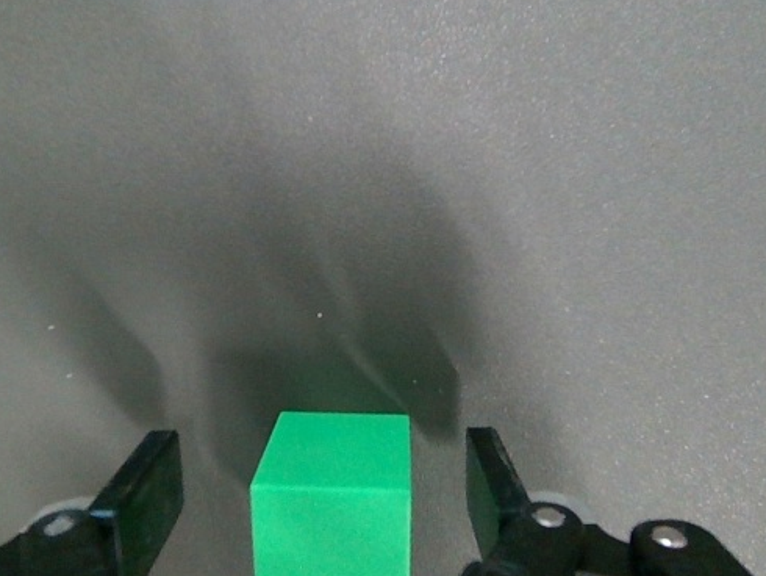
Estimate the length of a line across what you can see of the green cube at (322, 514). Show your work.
Real span ≈ 3.3 cm
Opposite edges: (252, 514), (410, 514)
Span in pixels = 410 - 252 = 158 px
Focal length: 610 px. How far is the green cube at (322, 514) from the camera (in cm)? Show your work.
Distance = focal length × real span / span in pixels = 610 × 3.3 / 158 = 12.7 cm
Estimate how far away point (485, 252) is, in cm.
14.7
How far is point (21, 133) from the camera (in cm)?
14.6
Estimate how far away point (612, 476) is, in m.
0.156
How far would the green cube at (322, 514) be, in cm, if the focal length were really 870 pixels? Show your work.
Distance = focal length × real span / span in pixels = 870 × 3.3 / 158 = 18.2 cm
